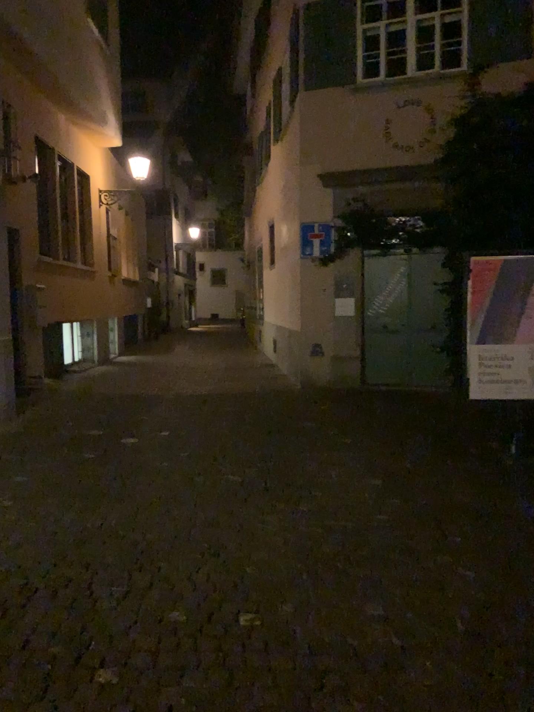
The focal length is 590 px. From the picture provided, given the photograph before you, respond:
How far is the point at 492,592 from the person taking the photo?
323cm

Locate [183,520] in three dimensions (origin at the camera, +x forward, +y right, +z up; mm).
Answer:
(4070, -565, -1181)

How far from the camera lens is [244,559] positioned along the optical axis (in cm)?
353

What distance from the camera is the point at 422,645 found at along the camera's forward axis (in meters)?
2.74

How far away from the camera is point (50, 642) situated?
264 centimetres

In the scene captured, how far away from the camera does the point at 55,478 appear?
15.8 feet

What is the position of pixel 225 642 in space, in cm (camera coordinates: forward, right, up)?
(269, -18, -134)

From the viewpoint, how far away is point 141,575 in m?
3.27

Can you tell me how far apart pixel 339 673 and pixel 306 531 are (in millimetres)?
1435

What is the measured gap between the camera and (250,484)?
4.84 meters

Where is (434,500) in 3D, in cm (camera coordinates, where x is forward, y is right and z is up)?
(447, 127, -115)

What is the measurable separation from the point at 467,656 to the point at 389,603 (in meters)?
0.53

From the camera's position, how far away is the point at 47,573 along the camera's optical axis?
3.26 m

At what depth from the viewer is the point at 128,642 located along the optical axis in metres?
2.66
